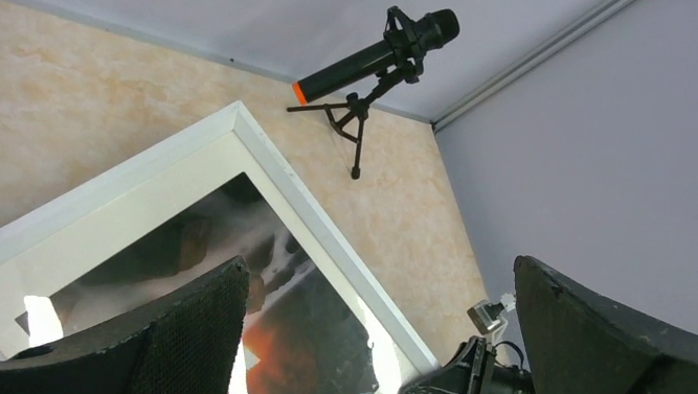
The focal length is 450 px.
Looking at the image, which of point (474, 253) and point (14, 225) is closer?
point (14, 225)

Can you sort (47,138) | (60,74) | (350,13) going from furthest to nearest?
(350,13), (60,74), (47,138)

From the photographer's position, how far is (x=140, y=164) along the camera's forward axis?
493 mm

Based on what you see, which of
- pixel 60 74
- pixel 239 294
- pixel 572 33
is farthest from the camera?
pixel 572 33

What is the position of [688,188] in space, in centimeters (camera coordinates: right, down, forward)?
(57.7, -1.5, 72.4)

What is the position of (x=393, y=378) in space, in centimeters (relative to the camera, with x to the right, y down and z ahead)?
(5.8, 23.4, 57.1)

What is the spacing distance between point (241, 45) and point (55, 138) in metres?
0.318

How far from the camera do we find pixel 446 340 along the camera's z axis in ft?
2.596

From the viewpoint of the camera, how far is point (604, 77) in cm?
84.7

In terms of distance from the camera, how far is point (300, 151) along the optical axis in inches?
29.89

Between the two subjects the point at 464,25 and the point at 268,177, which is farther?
the point at 464,25

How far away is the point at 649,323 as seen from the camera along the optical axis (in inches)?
3.37

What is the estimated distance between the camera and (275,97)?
0.774 m

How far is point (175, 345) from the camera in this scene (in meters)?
0.096

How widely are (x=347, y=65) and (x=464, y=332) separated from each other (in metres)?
0.531

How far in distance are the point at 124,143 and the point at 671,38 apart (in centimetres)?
90.2

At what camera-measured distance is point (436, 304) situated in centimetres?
81.6

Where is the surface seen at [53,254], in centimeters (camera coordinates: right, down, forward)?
(-27.7, 5.5, 44.2)

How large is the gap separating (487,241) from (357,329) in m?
0.519

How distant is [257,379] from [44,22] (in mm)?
493

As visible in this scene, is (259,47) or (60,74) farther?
(259,47)

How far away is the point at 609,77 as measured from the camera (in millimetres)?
840

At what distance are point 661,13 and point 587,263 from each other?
483 mm
